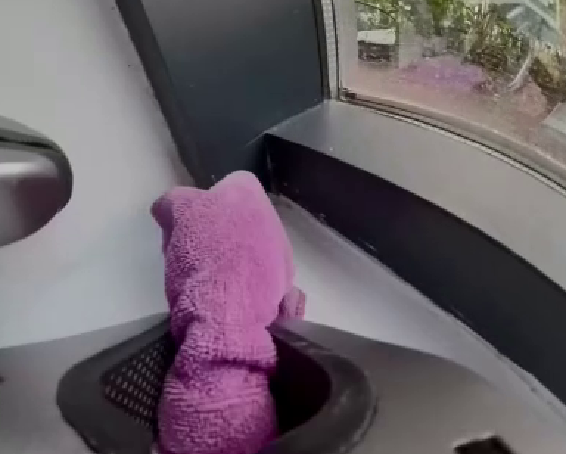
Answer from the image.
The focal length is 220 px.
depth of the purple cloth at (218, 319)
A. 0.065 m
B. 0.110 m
A. 0.065 m
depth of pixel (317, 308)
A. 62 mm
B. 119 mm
B. 119 mm
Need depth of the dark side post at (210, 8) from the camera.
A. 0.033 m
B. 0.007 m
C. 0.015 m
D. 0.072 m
D. 0.072 m
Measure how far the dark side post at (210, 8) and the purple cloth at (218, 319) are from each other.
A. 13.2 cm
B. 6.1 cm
A. 13.2 cm
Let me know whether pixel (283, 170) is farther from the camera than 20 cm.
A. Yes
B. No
B. No
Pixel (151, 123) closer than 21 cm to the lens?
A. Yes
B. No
A. Yes
